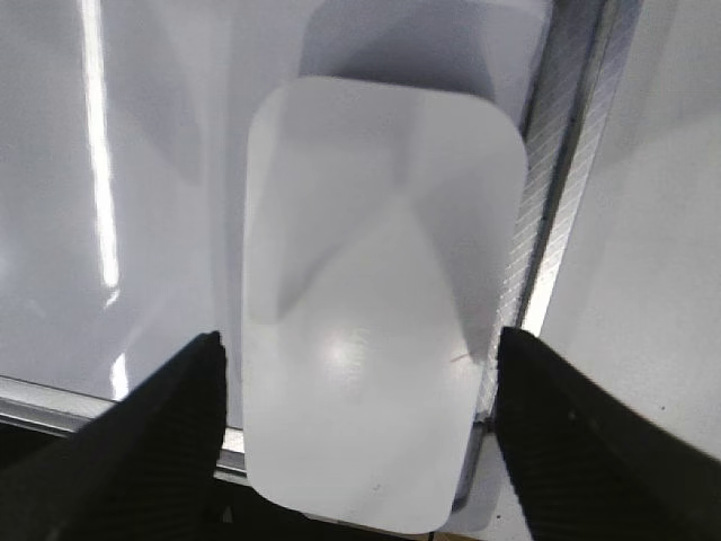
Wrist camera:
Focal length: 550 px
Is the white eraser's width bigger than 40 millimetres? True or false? true
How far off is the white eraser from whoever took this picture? approximately 129 millimetres
